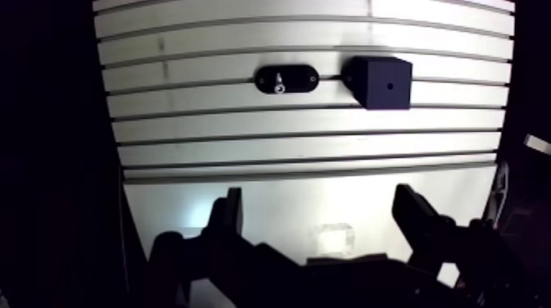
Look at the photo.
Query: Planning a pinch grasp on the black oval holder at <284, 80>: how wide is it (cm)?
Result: 4.6 cm.
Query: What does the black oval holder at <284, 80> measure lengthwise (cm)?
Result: 10.5 cm.
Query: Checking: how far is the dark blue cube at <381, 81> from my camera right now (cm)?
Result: 43.6 cm.
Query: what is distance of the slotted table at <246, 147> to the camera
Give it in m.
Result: 0.559 m.
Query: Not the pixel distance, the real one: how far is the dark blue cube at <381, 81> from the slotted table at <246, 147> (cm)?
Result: 25.8 cm.
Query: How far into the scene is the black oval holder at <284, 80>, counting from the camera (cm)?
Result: 49.0 cm.
